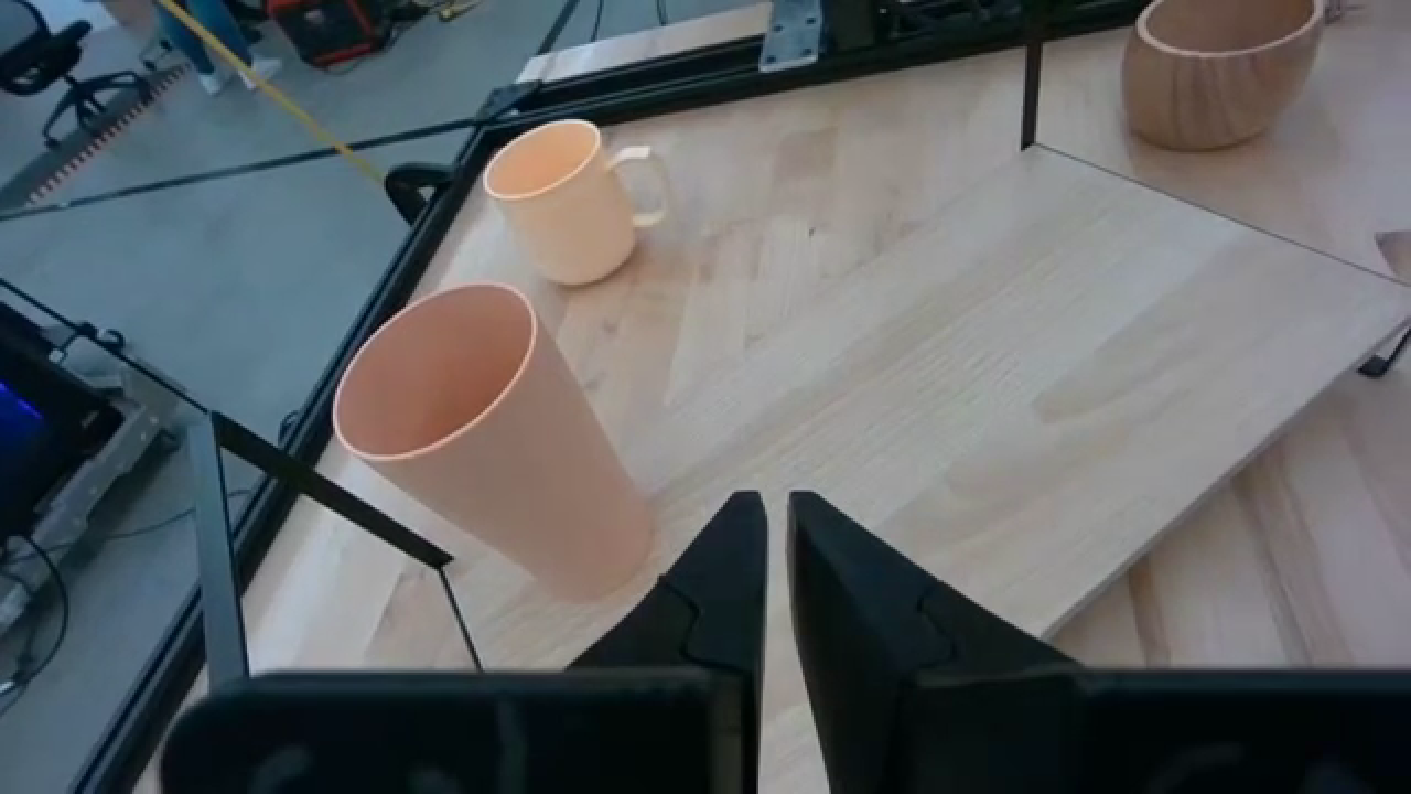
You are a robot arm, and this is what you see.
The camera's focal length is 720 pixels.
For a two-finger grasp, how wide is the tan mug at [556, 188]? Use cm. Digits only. 10.6
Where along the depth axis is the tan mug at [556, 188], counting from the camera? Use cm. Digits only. 45.4
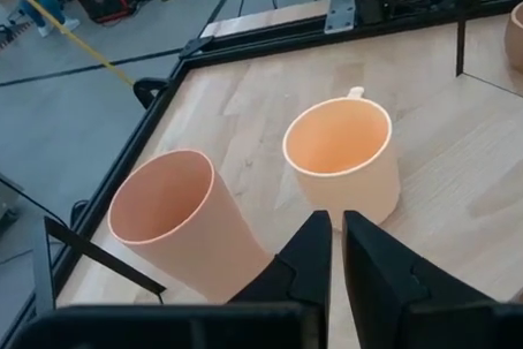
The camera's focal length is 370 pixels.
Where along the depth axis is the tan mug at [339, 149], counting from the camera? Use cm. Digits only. 34.0
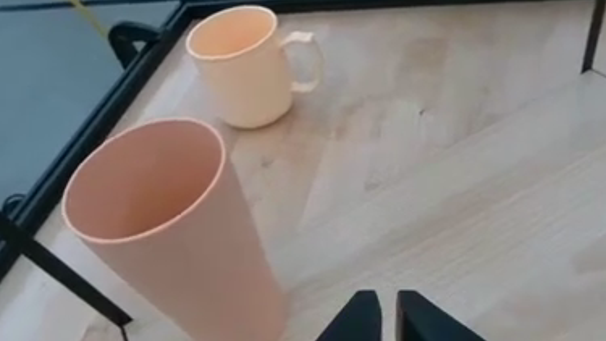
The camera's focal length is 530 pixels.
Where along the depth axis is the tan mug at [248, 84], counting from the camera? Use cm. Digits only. 47.5
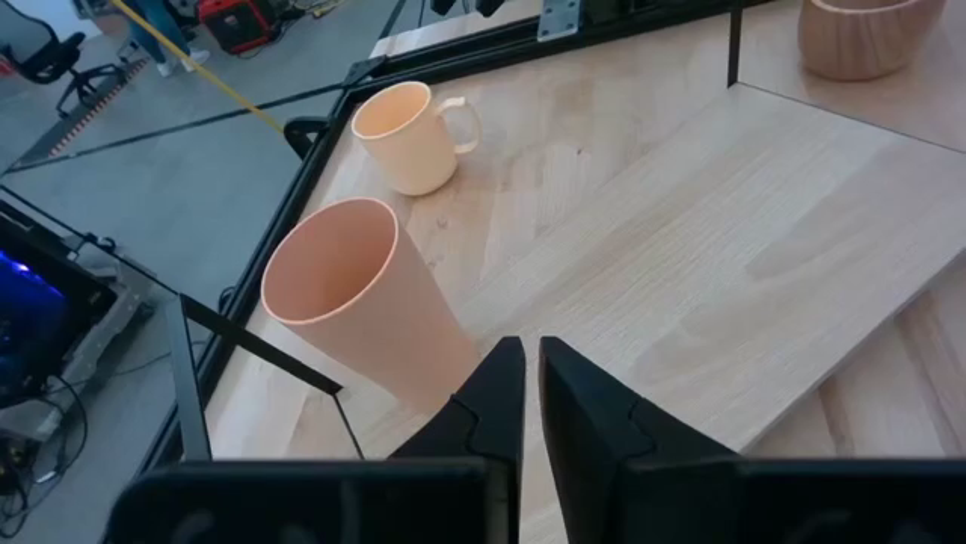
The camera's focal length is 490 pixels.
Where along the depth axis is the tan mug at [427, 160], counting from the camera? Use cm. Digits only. 48.9
